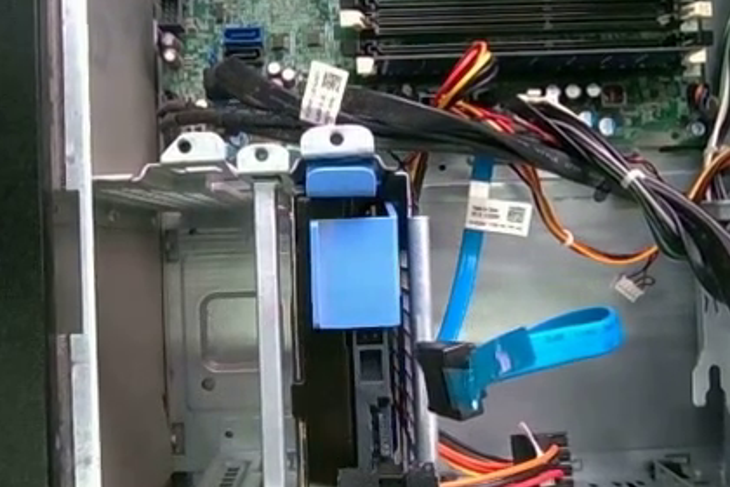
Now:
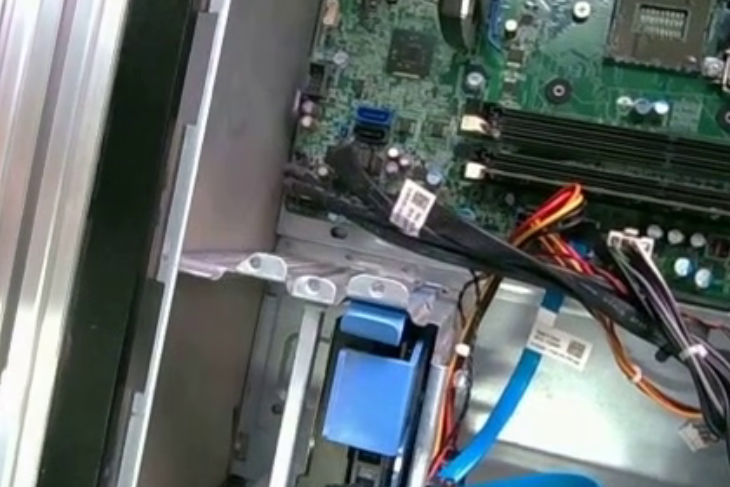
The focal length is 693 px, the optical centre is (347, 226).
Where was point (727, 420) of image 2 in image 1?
[681, 235]
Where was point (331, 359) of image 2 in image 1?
[299, 243]
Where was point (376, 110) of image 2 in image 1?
[244, 29]
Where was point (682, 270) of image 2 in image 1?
[587, 122]
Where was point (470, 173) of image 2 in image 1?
[361, 67]
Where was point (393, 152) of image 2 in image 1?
[274, 68]
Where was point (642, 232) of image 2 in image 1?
[543, 92]
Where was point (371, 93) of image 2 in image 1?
[233, 14]
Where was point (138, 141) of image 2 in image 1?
[3, 19]
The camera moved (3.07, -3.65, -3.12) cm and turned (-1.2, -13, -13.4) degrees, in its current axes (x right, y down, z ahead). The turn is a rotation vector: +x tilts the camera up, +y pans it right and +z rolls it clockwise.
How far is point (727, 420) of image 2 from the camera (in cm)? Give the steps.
Same point in image 1: (681, 235)
Lens distortion: small
Corrected for the turn = (681, 235) rotated by (1.2, 13, 13.4) degrees = (889, 330)
Parallax in x = 889 - 727 = 162 px
Pixels from centre = 889 - 347 = 542 px
Depth = (focal length × move right - pixels from centre × move ahead) / parallax = (693 × 3.07 - 542 × (-3.12)) / 162 = (2127.51 - (-1691.04)) / 162 = 3818.55 / 162 = 23.6 cm
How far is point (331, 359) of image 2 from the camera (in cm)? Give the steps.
Same point in image 1: (299, 243)
Lens distortion: small
Corrected for the turn = (299, 243) rotated by (1.2, 13, 13.4) degrees = (455, 235)
Parallax in x = 455 - 331 = 124 px
Pixels from centre = 455 - 347 = 108 px
Depth = (focal length × move right - pixels from centre × move ahead) / parallax = (693 × 3.07 - 108 × (-3.12)) / 124 = (2127.51 - (-336.96)) / 124 = 2464.47 / 124 = 19.9 cm
